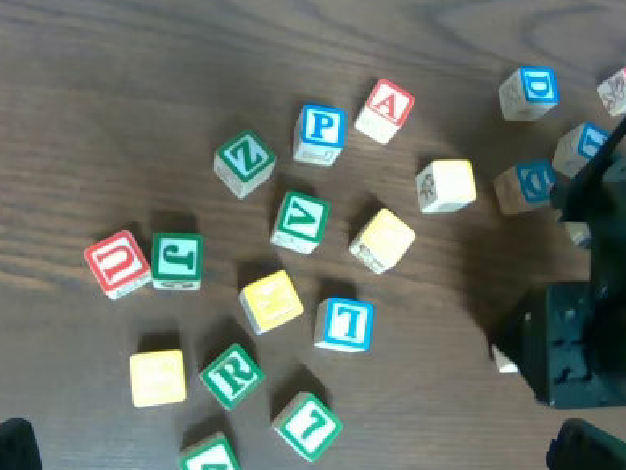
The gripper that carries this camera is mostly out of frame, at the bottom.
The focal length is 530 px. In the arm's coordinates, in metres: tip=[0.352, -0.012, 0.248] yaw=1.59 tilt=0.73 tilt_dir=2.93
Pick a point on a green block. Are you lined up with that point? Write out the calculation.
Green block: pixel (230, 377)
Spot straight below the gripper: (209, 411)
Gap right in the picture ≈ 0.010 m
Gap up in the picture ≈ 0.021 m
Picture right, in the arm's axes = (cos(yaw), sin(yaw)) = (cos(1.59), sin(1.59)) = (-0.019, 1.000)
Picture up, in the arm's axes = (-sin(yaw), cos(yaw)) = (-1.000, -0.019)
Move = gap right * picture right + gap up * picture up = 0.010 * (-0.019, 1.000) + 0.021 * (-1.000, -0.019) = (-0.021, 0.010) m
Goal = tip + move = (0.352, -0.012) + (-0.021, 0.010) = (0.331, -0.002) m
Length of the move = sqrt((-0.021)^2 + 0.010^2) = 0.023 m
Lined up (within 0.02 m)? 0.023 >= 0.02, so no
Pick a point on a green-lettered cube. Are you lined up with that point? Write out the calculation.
Green-lettered cube: pixel (309, 427)
Spot straight below the gripper: (209, 411)
Gap right in the picture ≈ 0.059 m
Gap up in the picture ≈ -0.008 m
Picture right, in the arm's axes = (cos(yaw), sin(yaw)) = (cos(1.59), sin(1.59)) = (-0.019, 1.000)
Picture up, in the arm's axes = (-sin(yaw), cos(yaw)) = (-1.000, -0.019)
Move = gap right * picture right + gap up * picture up = 0.059 * (-0.019, 1.000) + (-0.008) * (-1.000, -0.019) = (0.007, 0.059) m
Goal = tip + move = (0.352, -0.012) + (0.007, 0.059) = (0.359, 0.047) m
Length of the move = sqrt(0.007^2 + 0.059^2) = 0.059 m
Lined up (within 0.02 m)? 0.059 >= 0.02, so no
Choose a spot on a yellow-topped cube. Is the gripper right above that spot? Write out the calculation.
Yellow-topped cube: pixel (271, 300)
Spot straight below the gripper: (209, 411)
Gap right in the picture ≈ 0.034 m
Gap up in the picture ≈ 0.069 m
Picture right, in the arm's axes = (cos(yaw), sin(yaw)) = (cos(1.59), sin(1.59)) = (-0.019, 1.000)
Picture up, in the arm's axes = (-sin(yaw), cos(yaw)) = (-1.000, -0.019)
Move = gap right * picture right + gap up * picture up = 0.034 * (-0.019, 1.000) + 0.069 * (-1.000, -0.019) = (-0.070, 0.033) m
Goal = tip + move = (0.352, -0.012) + (-0.070, 0.033) = (0.282, 0.021) m
Length of the move = sqrt((-0.070)^2 + 0.033^2) = 0.077 m
Lined up (within 0.02 m)? 0.077 >= 0.02, so no
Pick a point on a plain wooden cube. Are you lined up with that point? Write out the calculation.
Plain wooden cube: pixel (444, 184)
Spot straight below the gripper: (209, 411)
Gap right in the picture ≈ 0.156 m
Gap up in the picture ≈ 0.157 m
Picture right, in the arm's axes = (cos(yaw), sin(yaw)) = (cos(1.59), sin(1.59)) = (-0.019, 1.000)
Picture up, in the arm's axes = (-sin(yaw), cos(yaw)) = (-1.000, -0.019)
Move = gap right * picture right + gap up * picture up = 0.156 * (-0.019, 1.000) + 0.157 * (-1.000, -0.019) = (-0.160, 0.153) m
Goal = tip + move = (0.352, -0.012) + (-0.160, 0.153) = (0.192, 0.141) m
Length of the move = sqrt((-0.160)^2 + 0.153^2) = 0.221 m
Lined up (within 0.02 m)? 0.221 >= 0.02, so no
